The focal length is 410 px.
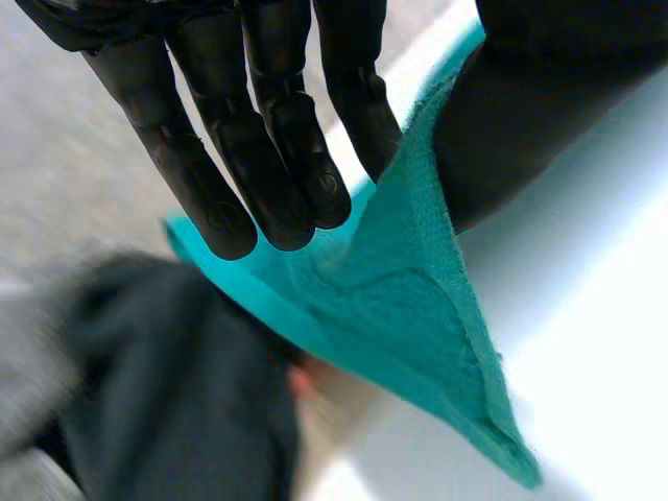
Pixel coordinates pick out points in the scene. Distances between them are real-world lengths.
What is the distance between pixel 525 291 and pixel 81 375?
0.273 m

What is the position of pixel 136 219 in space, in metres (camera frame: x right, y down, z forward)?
(-0.279, -0.048, 0.573)

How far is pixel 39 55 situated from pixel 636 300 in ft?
2.046

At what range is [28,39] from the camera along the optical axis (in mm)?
466

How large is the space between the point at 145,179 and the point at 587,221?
52.8 centimetres

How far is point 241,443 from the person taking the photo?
0.221 meters

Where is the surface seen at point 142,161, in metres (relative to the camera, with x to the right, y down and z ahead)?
(-0.263, -0.127, 0.557)

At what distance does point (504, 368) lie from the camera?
227 mm

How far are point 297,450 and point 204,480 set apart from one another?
0.192 ft

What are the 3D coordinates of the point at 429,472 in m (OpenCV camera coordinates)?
(0.048, 0.112, 0.208)

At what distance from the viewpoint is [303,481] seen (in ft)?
0.765

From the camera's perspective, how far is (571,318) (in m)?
0.229

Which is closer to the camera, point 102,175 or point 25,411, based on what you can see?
point 25,411

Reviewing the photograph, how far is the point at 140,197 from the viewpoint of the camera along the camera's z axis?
568 millimetres

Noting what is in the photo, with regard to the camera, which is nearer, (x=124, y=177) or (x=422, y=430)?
(x=422, y=430)

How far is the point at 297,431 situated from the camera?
0.824 ft

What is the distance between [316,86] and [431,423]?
0.561 metres

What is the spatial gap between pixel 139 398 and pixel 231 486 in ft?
0.221

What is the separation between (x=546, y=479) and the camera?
18.5 centimetres

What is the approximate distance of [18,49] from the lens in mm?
464
